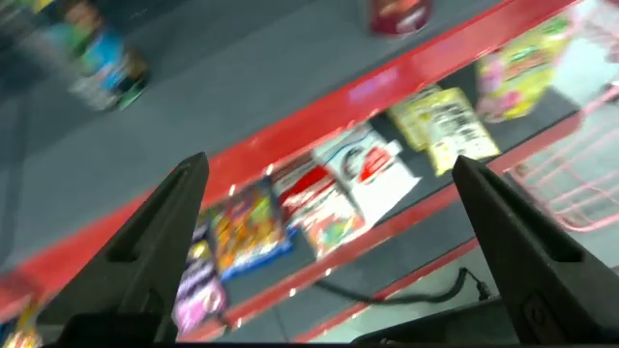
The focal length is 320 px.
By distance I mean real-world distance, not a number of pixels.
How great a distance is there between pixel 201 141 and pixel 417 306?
929 millimetres

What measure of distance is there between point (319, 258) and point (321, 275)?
4.8 cm

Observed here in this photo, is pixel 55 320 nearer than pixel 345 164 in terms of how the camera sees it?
Yes

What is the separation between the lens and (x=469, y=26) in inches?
11.47

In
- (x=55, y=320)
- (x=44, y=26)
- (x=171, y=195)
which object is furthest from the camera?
(x=44, y=26)

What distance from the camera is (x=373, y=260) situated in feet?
3.328

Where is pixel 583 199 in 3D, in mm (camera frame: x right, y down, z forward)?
(894, 58, 1017)

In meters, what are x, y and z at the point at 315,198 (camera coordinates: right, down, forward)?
(0.017, 0.037, 0.668)

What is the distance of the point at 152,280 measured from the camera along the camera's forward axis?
8.3cm

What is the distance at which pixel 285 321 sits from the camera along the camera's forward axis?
992 millimetres

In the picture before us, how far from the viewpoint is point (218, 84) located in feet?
1.122

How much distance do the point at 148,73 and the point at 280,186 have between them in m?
0.392

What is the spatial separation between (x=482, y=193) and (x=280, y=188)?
626 mm

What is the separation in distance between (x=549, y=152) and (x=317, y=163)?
0.925 m

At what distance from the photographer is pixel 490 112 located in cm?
67.7

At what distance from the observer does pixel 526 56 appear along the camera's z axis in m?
0.583

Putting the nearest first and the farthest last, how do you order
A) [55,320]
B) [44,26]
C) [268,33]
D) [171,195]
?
[55,320]
[171,195]
[44,26]
[268,33]

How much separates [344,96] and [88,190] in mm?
273

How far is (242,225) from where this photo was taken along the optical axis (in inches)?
27.25

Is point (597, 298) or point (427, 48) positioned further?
point (427, 48)

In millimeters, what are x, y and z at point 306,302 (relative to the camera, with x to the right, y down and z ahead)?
(-5, 382, 1003)

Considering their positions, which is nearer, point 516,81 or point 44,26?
point 44,26

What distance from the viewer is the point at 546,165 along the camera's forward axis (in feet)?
3.585
